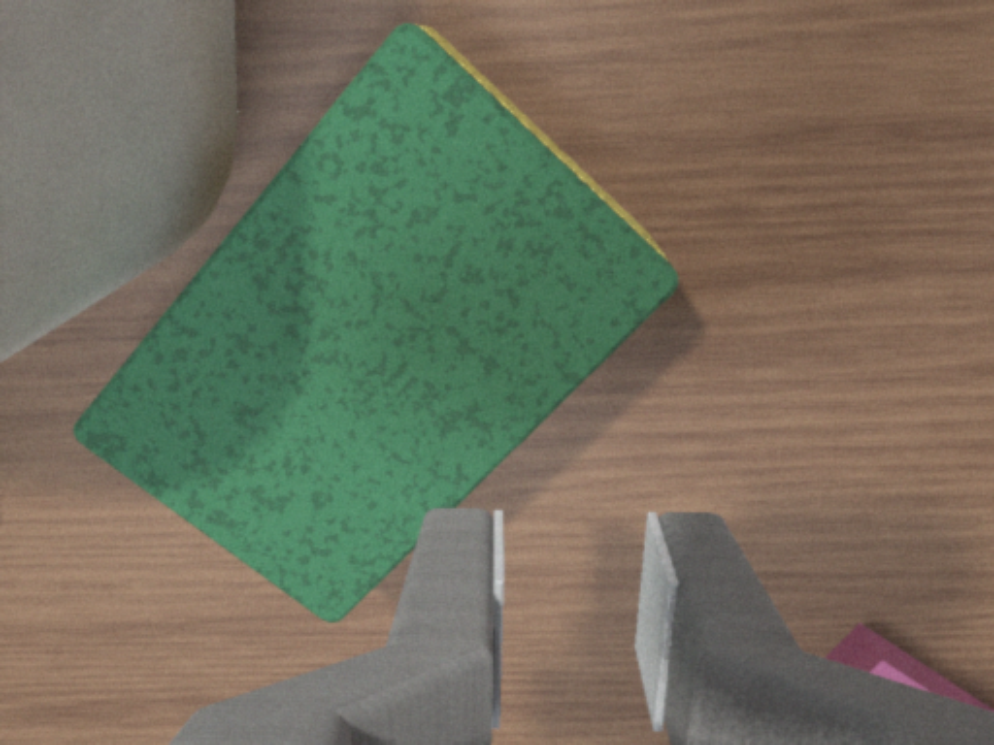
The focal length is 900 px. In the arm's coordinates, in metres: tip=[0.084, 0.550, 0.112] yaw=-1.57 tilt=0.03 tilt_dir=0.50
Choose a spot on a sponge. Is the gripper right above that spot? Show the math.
Sponge: pixel (377, 328)
Spot straight below the gripper: (546, 368)
Error right in the image ≈ -0.028 m
Error up in the image ≈ 0.017 m
Image right, in the arm's axes = (cos(yaw), sin(yaw)) = (cos(-1.57), sin(-1.57)) = (0.001, -1.000)
Image up, in the arm's axes = (-sin(yaw), cos(yaw)) = (1.000, 0.001)
Move = error right × image right + error up × image up = -0.028 × (0.001, -1.000) + 0.017 × (1.000, 0.001) = (0.017, 0.028) m
New position = tip + move = (0.084, 0.550) + (0.017, 0.028) = (0.101, 0.578) m
Distance to move = √(0.017² + 0.028²) = 0.033 m
Lined up (within 0.02 m)? 0.033 ≥ 0.02, so no
